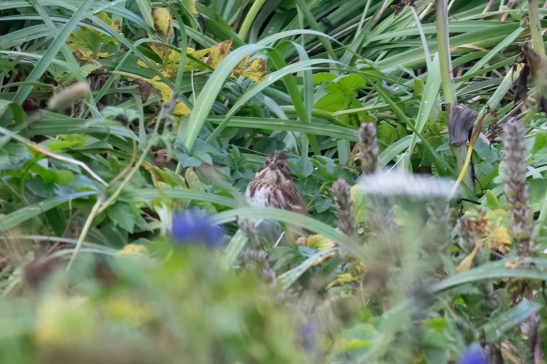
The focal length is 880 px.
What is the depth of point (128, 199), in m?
1.221
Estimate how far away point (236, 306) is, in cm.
72.1
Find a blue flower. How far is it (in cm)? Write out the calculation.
Location: (195, 229)
Opposite edges: (172, 222), (221, 237)
Size in the image = √((221 − 172)² + (237 − 222)²) = 51 px
Real size ≈ 4.7 cm
Depth = focal length × real size / size in the image = 880 × 4.7 / 51 = 81.1 cm
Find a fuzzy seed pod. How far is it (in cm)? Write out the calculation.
Location: (517, 185)
Opposite edges: (512, 119), (524, 255)
Size in the image = √((524 − 512)² + (255 − 119)²) = 137 px
Real size ≈ 15.6 cm
Depth = focal length × real size / size in the image = 880 × 15.6 / 137 = 100.2 cm
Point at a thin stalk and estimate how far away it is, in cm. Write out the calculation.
Location: (116, 194)
Opposite edges: (65, 270), (173, 98)
Size in the image = √((173 − 65)² + (270 − 98)²) = 203 px
Real size ≈ 26.1 cm
Depth = focal length × real size / size in the image = 880 × 26.1 / 203 = 113.1 cm
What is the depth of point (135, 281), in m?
0.713
